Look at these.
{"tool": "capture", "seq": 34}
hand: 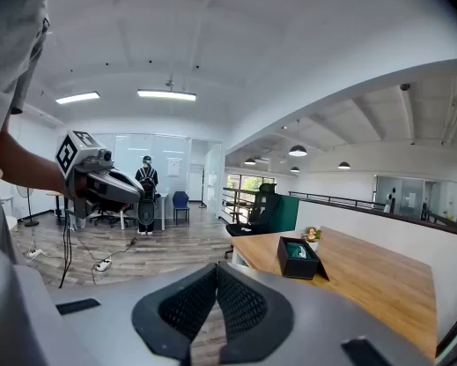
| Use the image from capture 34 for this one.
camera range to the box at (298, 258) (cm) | 41 |
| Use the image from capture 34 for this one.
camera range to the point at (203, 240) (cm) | 236 |
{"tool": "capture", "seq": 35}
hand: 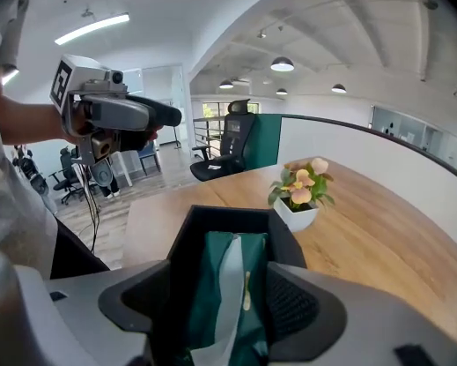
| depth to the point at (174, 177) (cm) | 243 |
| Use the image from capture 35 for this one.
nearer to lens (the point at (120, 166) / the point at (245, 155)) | point at (245, 155) |
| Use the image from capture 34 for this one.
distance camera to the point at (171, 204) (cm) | 350 |
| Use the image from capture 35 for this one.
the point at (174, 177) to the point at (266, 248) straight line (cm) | 254 |
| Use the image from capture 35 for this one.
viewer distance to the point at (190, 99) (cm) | 305 |
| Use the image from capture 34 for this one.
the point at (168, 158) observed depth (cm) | 356 |
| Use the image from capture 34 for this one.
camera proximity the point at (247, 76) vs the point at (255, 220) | point at (255, 220) |
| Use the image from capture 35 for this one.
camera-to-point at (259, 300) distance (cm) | 9 |
